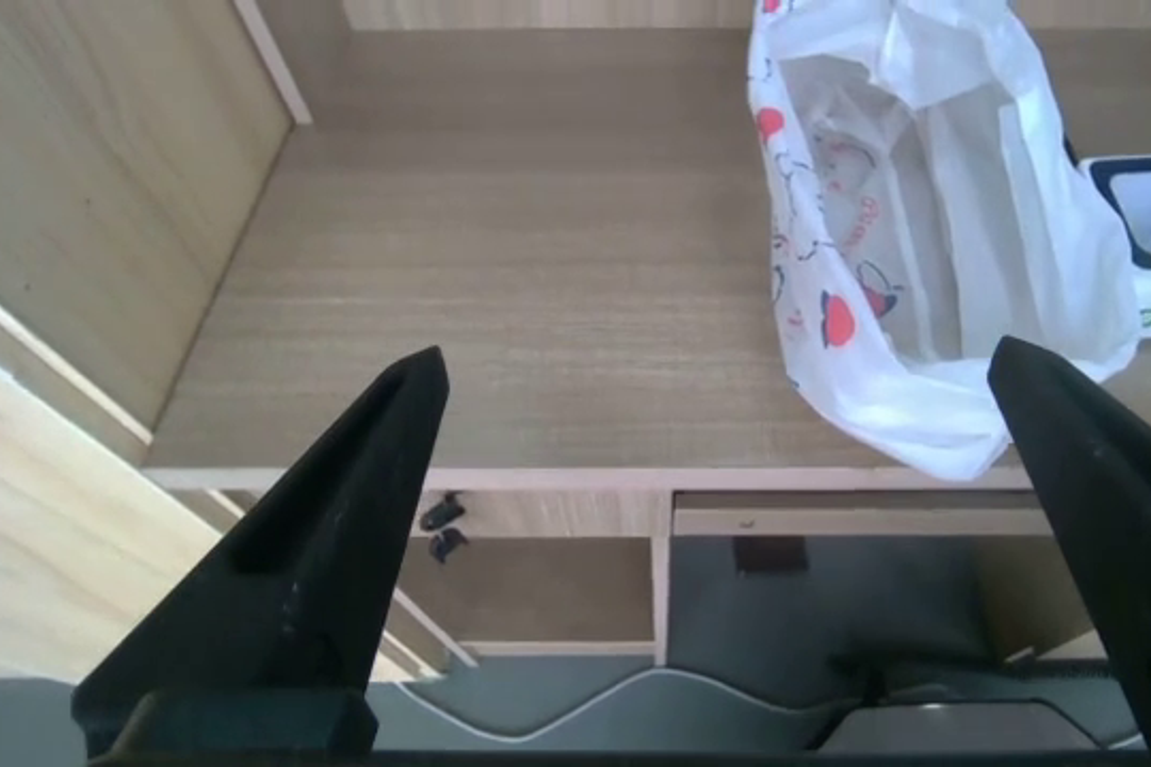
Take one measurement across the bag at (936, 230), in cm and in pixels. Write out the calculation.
True size ≈ 19.0 cm
Endpoints: (772, 250), (1110, 210)
Size in the image = √((1110 − 772)² + (250 − 210)²) = 340 px
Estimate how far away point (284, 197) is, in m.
0.537
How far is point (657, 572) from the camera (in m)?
0.675
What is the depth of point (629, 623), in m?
0.958
